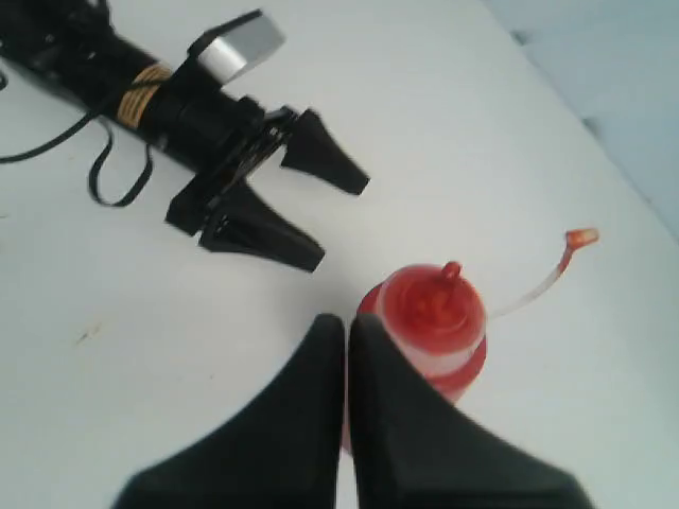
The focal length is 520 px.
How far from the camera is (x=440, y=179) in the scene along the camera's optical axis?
547 millimetres

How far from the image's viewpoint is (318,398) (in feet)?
0.262

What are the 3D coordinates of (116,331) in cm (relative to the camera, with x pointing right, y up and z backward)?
(-17.0, -7.5, -40.2)

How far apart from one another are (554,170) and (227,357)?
1.318 ft

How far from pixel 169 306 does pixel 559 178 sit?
42.0 cm

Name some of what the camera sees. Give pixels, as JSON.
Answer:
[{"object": "tethered tip cap", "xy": [578, 235]}]

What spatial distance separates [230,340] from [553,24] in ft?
1.813

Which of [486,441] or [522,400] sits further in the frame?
[522,400]

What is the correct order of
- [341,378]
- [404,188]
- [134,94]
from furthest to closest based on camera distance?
[404,188] → [134,94] → [341,378]

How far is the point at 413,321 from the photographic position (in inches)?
9.94

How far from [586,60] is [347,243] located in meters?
0.376

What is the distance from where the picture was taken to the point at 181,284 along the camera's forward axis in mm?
433

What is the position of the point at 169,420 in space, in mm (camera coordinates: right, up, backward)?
(-118, -130, -366)

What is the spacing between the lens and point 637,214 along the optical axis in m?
0.547

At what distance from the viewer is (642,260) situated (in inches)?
20.00

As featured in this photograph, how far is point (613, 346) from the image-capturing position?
44.4cm

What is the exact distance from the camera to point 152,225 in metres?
0.466

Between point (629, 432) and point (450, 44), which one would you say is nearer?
point (629, 432)
